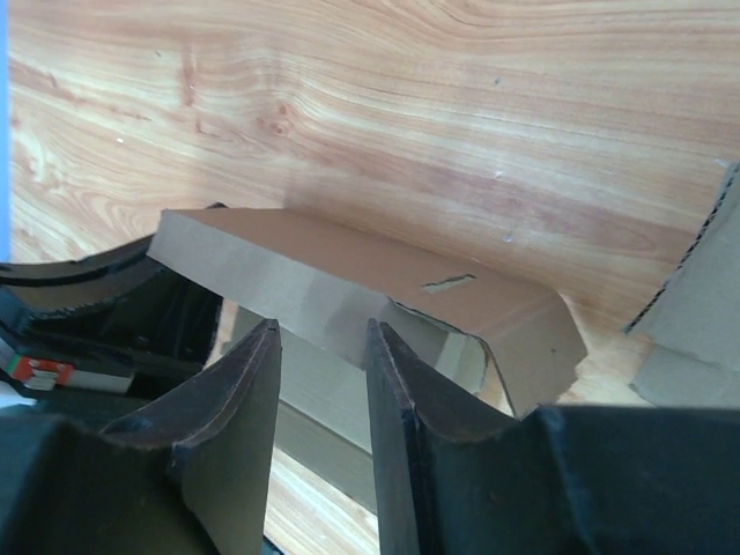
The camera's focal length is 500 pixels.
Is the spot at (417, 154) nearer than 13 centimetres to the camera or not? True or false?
false

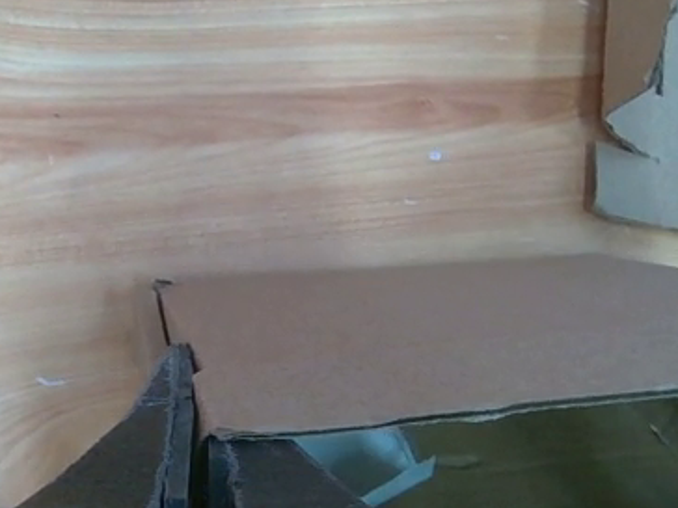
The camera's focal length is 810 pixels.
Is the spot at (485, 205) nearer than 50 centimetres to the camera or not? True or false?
true

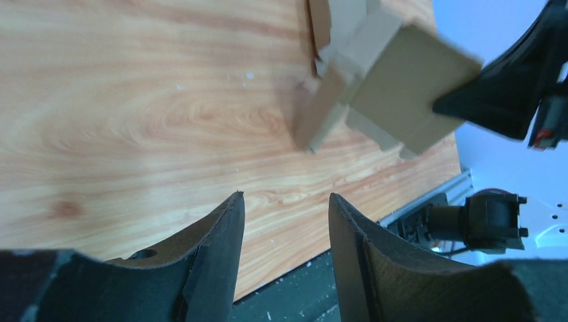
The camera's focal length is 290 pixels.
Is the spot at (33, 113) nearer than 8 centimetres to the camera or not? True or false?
false

